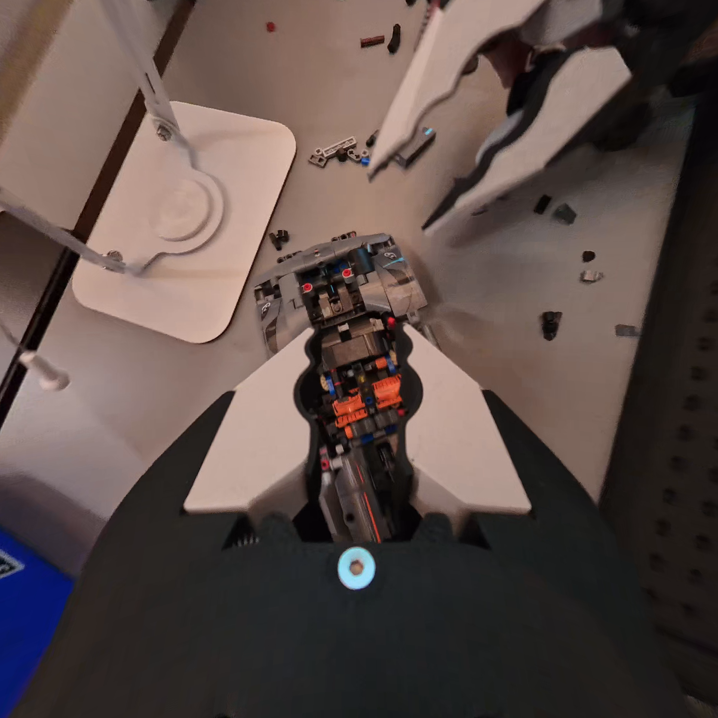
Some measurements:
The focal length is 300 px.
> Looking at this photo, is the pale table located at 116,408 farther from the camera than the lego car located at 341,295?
Yes.
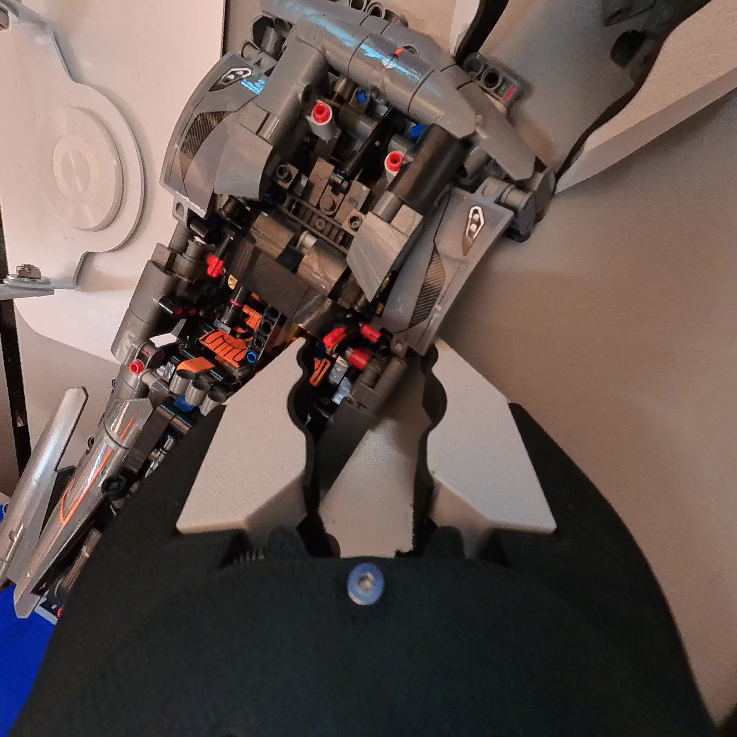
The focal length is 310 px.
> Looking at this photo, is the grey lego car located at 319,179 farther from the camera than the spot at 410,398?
No.
